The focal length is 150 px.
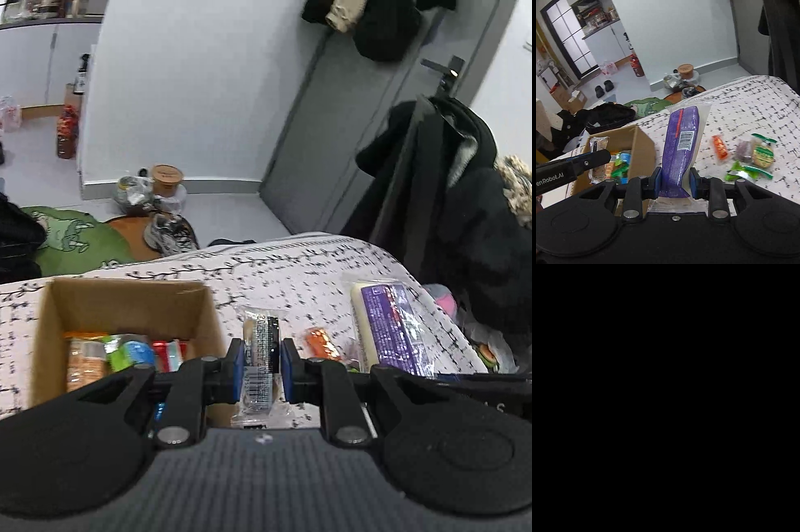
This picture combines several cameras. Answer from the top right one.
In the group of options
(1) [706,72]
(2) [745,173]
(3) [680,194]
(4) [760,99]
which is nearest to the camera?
(3) [680,194]

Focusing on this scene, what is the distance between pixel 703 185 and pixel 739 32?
1.471 meters

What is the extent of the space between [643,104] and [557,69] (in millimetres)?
2335

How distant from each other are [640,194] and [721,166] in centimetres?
25.8

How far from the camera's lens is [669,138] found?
0.483ft

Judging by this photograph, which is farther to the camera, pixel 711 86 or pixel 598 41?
pixel 598 41

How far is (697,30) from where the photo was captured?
3.546ft

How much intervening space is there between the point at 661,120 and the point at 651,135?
0.171 ft

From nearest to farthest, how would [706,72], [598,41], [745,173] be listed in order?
[745,173]
[706,72]
[598,41]

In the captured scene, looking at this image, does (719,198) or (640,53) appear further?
(640,53)

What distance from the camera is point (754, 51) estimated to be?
982 mm

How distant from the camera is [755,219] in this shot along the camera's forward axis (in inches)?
1.79

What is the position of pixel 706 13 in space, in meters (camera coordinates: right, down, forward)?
(0.304, -1.008, 0.959)

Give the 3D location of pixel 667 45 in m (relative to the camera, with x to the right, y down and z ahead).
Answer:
(-0.009, -0.749, 1.169)

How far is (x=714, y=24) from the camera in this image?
40.87 inches

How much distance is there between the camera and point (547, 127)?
0.961m

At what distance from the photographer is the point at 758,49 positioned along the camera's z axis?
3.021 feet

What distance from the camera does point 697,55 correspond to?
49.80 inches

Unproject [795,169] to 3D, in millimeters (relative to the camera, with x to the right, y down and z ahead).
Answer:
(252, 74, 214)

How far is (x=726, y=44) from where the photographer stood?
1.188 metres

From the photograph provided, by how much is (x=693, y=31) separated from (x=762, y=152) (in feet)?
4.064

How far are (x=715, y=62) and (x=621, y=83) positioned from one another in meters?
1.168

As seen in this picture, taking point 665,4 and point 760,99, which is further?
point 665,4
